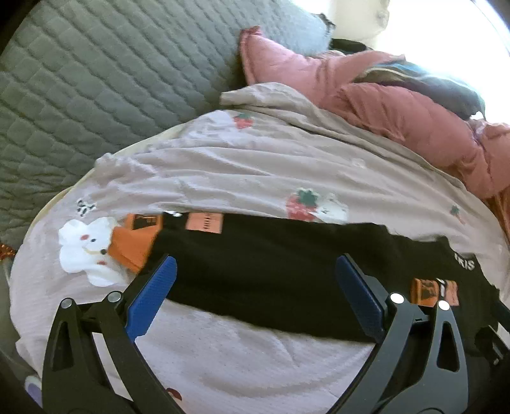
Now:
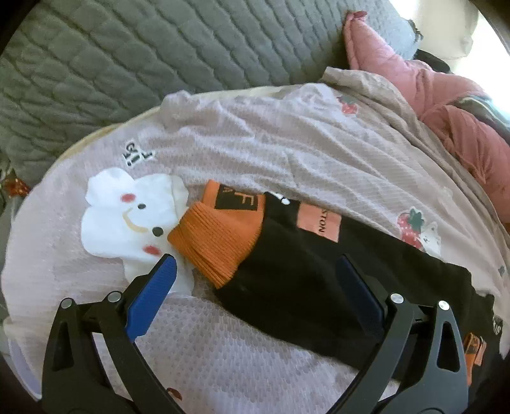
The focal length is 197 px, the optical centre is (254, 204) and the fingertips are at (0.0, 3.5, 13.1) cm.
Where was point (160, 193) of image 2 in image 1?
[103, 229]
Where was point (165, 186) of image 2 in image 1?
[106, 225]
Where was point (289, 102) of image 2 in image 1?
[183, 139]
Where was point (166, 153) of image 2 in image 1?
[103, 202]
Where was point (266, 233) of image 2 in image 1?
[158, 236]
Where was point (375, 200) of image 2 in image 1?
[258, 193]
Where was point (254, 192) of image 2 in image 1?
[156, 214]
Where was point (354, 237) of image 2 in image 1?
[237, 226]
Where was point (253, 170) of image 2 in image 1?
[157, 200]
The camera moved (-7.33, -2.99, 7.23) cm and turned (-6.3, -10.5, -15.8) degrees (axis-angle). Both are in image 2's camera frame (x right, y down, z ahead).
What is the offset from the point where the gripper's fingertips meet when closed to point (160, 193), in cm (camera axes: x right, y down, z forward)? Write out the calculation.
Match in image 1: (103, 229)
Lens distortion: too large to triangulate
Depth ≈ 15.7 cm
Right of the camera ≈ -8.2 cm
Down from the camera ≈ -0.9 cm
Offset = (right, down, depth) − fingertips = (-8.2, -0.9, 15.7) − (0.0, 3.5, 13.1) = (-8.2, -4.4, 2.6) cm
Between the fingers? no
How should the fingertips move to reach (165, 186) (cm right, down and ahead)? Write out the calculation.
Match in image 1: (106, 225)
Lens distortion: too large to triangulate
Depth ≈ 16.3 cm
Right of the camera ≈ -7.9 cm
Down from the camera ≈ -1.5 cm
Offset = (right, down, depth) − fingertips = (-7.9, -1.5, 16.3) − (0.0, 3.5, 13.1) = (-7.9, -5.0, 3.2) cm
Between the fingers? no
